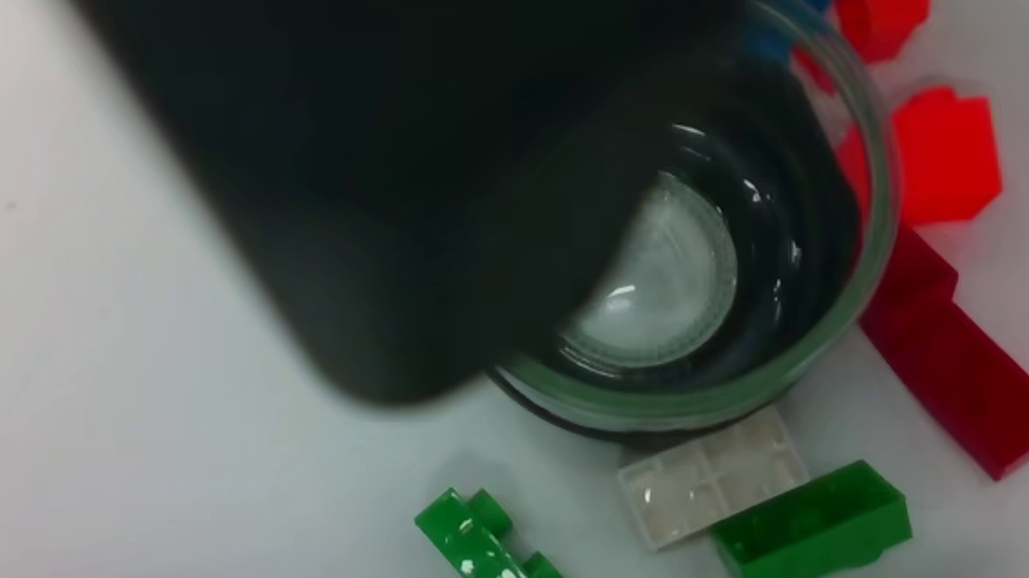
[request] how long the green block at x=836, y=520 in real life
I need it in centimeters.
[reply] Around 3.3 centimeters, longest side.
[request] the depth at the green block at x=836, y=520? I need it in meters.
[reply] Somewhere near 0.199 meters.
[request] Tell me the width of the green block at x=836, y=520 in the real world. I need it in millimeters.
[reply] Maybe 17 millimeters.
